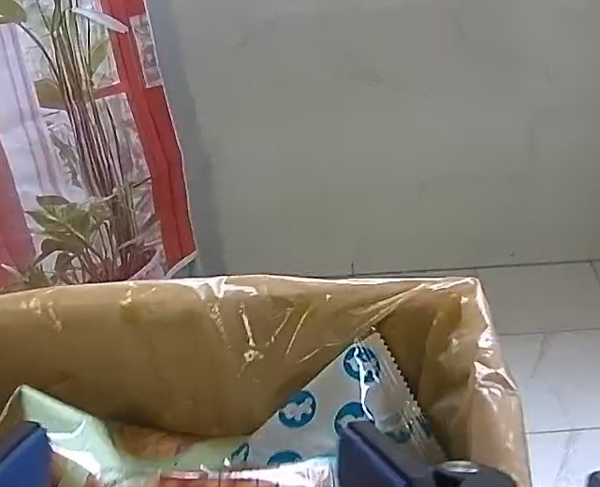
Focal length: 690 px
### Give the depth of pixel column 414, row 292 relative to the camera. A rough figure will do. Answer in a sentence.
In this image, the depth of pixel column 414, row 292 is roughly 0.29 meters.

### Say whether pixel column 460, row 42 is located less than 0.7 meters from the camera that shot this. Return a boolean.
False

